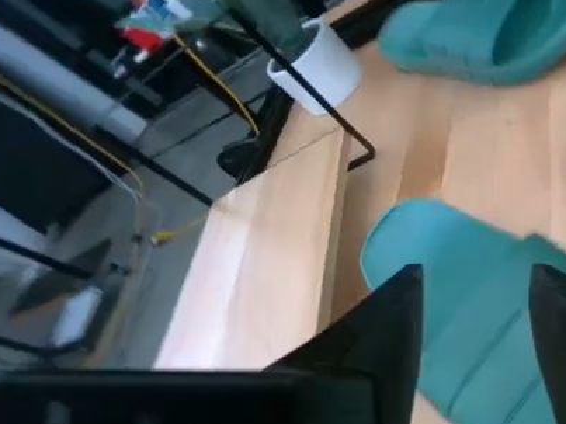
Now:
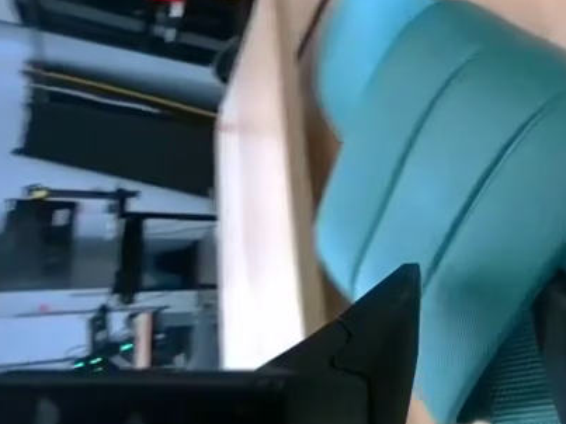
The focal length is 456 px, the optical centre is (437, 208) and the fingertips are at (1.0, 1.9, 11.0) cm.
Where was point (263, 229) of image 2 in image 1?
[265, 317]
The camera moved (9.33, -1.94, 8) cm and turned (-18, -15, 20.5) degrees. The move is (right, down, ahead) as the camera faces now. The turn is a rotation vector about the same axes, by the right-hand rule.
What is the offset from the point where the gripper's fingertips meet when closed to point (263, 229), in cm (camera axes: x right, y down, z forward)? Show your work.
In image 1: (265, 317)
Lens distortion: small
Corrected for the turn = (265, 317) rotated by (18, 15, -20.5) degrees = (414, 200)
Parallax in x = 414 − 263 = 151 px
Pixels from centre = 414 − 437 = -23 px
Depth = (focal length × move right − pixels from centre × move ahead) / parallax = (456 × 9.33 − (-23) × 8) / 151 = (4254.48 − (-184)) / 151 = 4438.48 / 151 = 29.4 cm
Right of the camera = (x − centre x) × depth / focal length = (263 − 437) × 29.4 / 456 = -11.2 cm
Down from the camera = (y − centre y) × depth / focal length = (229 − 208) × 29.4 / 456 = 1.4 cm
From the fingertips = (right, down, depth) − fingertips = (-11.2, 1.4, 29.4) − (1.0, 1.9, 11.0) = (-12.2, -0.5, 18.4) cm
If I closed now, would that point be between the fingertips? no
